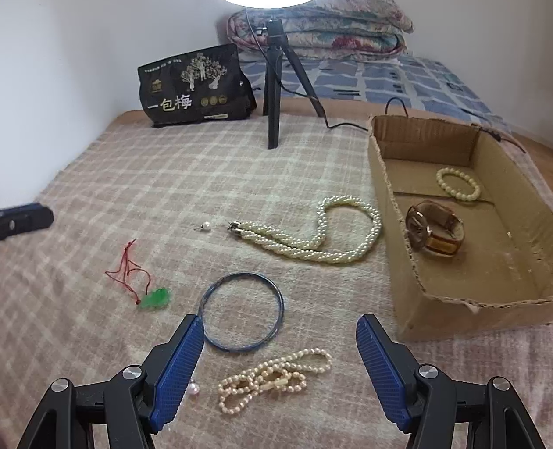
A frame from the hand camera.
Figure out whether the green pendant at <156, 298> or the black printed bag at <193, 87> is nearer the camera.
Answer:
the green pendant
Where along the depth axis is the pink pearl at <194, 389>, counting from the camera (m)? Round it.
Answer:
about 0.16 m
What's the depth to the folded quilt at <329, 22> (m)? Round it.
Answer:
about 0.83 m
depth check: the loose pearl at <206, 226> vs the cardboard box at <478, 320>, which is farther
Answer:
the loose pearl
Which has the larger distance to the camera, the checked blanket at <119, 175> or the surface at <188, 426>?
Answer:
the checked blanket at <119, 175>
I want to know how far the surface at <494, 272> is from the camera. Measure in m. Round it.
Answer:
about 0.18 m
